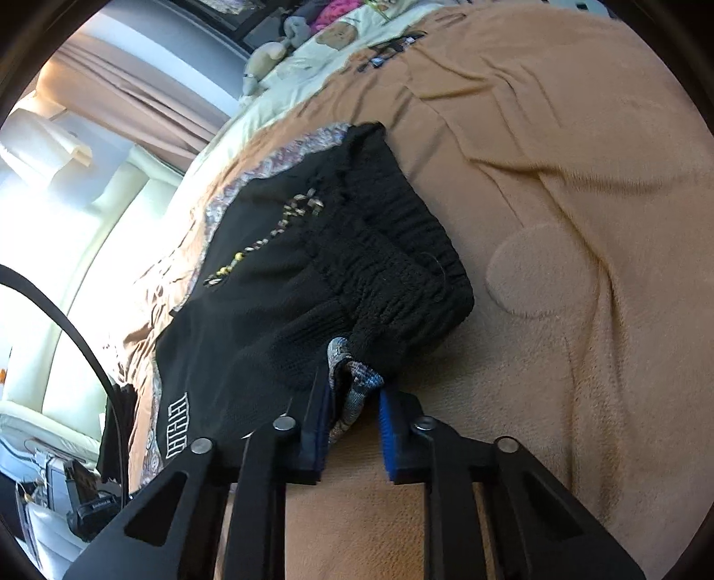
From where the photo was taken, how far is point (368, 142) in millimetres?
228

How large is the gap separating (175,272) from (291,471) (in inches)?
32.63

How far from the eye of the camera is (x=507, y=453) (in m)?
0.061

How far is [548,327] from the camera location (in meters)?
0.093

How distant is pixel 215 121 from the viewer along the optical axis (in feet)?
3.761

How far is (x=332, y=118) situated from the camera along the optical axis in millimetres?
362

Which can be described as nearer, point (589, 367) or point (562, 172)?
point (589, 367)

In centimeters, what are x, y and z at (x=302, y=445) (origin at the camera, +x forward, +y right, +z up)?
(7.2, -1.5, -4.0)

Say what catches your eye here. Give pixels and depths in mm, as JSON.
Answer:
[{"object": "black ribbed waistband", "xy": [402, 286], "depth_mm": 126}]

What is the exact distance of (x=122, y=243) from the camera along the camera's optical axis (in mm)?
1017

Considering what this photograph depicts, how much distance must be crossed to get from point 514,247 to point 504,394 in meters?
0.068

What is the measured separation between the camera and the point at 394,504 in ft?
0.325

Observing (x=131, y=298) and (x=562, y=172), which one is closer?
(x=562, y=172)

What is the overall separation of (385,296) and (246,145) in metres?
0.882

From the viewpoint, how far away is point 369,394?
0.347 feet

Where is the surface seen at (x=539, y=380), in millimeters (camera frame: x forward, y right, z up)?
(87, 69, -29)

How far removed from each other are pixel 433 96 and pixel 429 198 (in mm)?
152

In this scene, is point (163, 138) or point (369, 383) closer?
point (369, 383)
